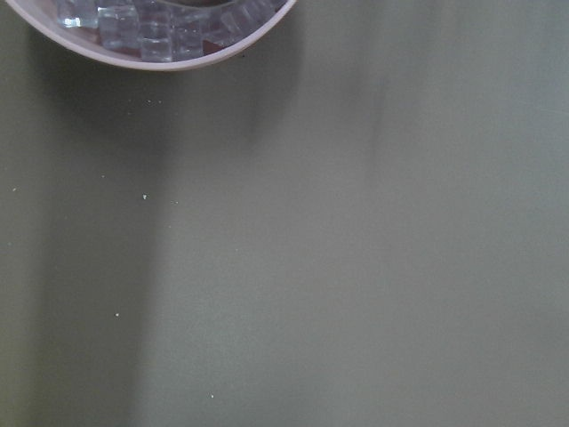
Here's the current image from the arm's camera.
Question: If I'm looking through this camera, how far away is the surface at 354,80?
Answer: Along the camera's viewing axis, the surface at 354,80 is 32.2 centimetres out.

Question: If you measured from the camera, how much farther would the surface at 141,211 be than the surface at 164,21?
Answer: The surface at 141,211 sits deeper in the scene than the surface at 164,21, by 6.3 centimetres.

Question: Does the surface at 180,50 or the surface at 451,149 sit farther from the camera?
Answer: In terms of distance to the camera, between the surface at 180,50 and the surface at 451,149 the larger belongs to the surface at 451,149.

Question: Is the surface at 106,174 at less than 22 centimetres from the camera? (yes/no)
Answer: No.

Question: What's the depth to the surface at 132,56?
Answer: From where the picture was taken, the surface at 132,56 is about 26.2 centimetres away.

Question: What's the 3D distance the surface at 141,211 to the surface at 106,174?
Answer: A straight line from the surface at 141,211 to the surface at 106,174 would be 3.8 centimetres long.

